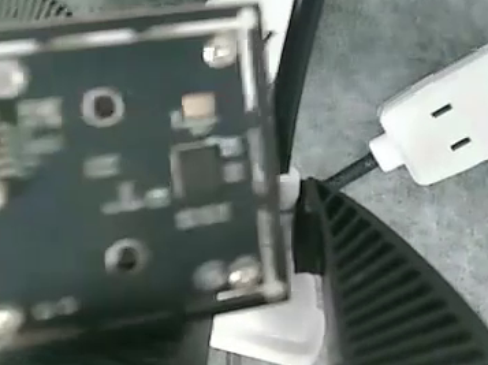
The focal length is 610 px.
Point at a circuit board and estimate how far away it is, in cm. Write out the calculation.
Location: (100, 152)
Opposite edges: (80, 22), (118, 326)
Size in pixels = √((118 − 80)² + (326 − 22)²) = 306 px
Physical size ≈ 4.4 cm
Distance = focal length × physical size / size in pixels = 610 × 4.4 / 306 = 8.8 cm
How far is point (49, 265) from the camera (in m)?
0.086
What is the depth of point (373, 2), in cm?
20.5
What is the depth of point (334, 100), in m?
0.208
